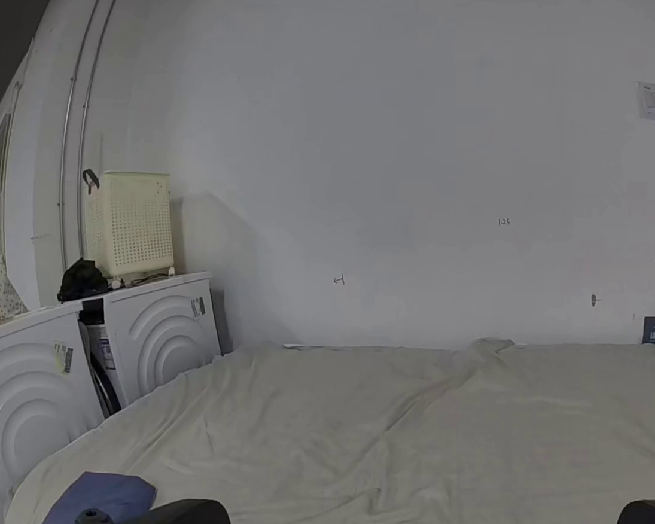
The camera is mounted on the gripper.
distance from camera to pixel (222, 195), in m? Answer: From where the picture was taken, pixel (222, 195) is about 1.62 meters away.
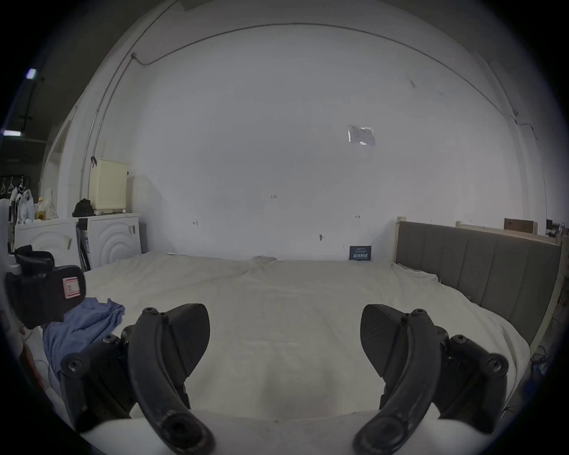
distance from camera to pixel (407, 243), in m? Answer: From where the picture was taken, pixel (407, 243) is about 0.90 meters away.
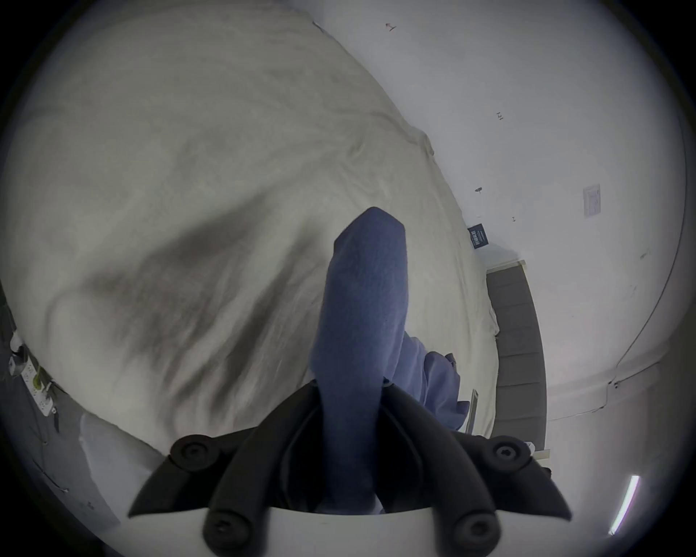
distance from camera to pixel (214, 187), in m? Answer: From where the picture was taken, pixel (214, 187) is about 0.12 meters away.
